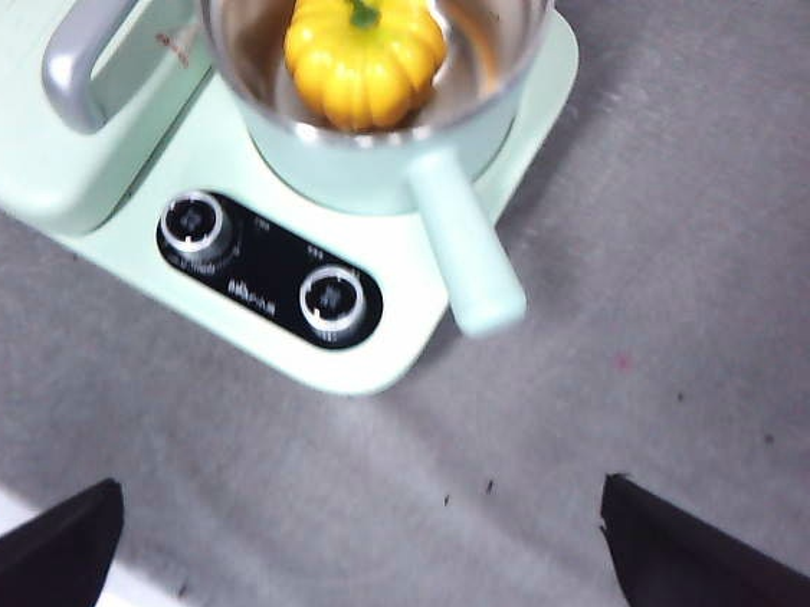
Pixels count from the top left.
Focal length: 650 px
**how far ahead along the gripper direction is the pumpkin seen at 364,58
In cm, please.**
24.1

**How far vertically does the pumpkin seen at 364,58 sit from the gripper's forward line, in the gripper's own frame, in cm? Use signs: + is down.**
-8.7

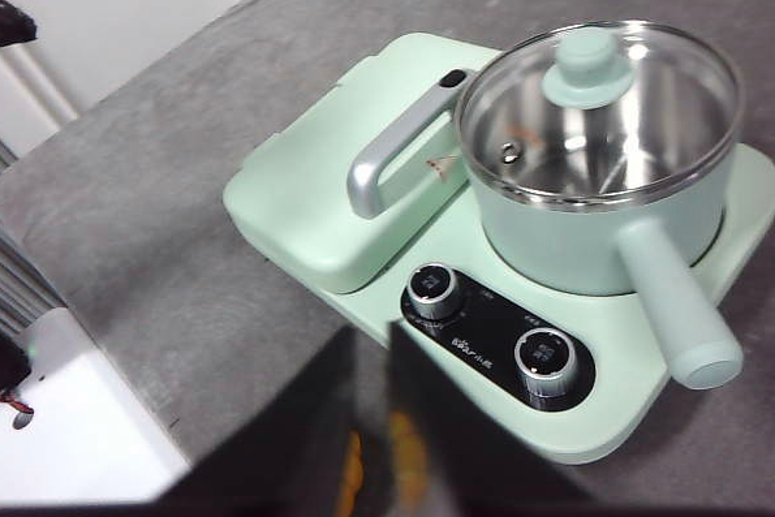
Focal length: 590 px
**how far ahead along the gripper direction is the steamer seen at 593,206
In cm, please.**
17.9

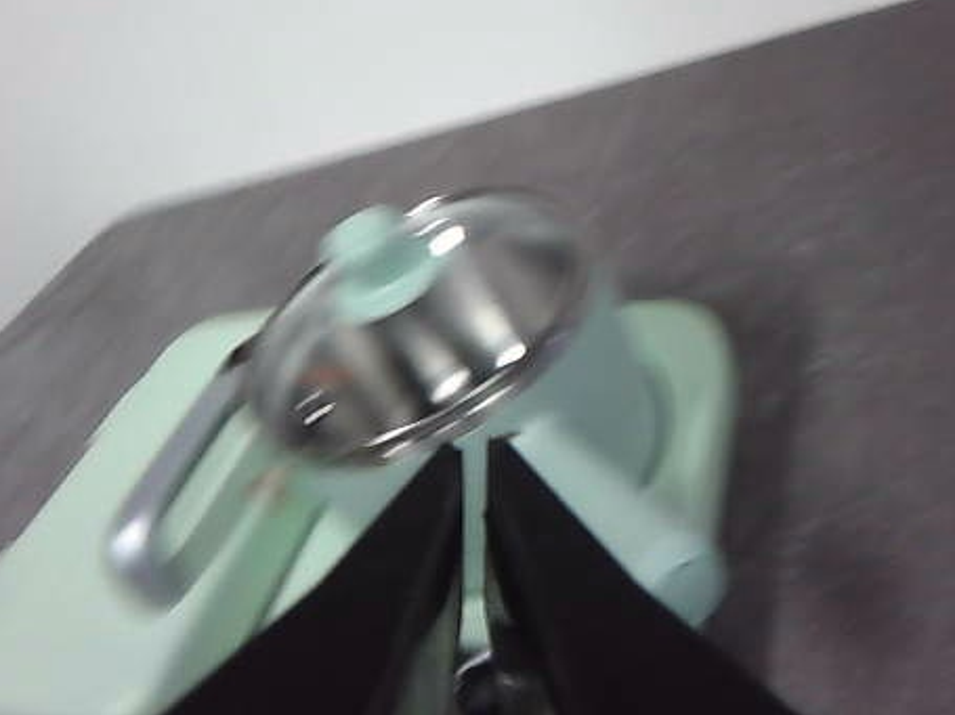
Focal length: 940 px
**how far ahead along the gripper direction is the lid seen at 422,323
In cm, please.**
25.7

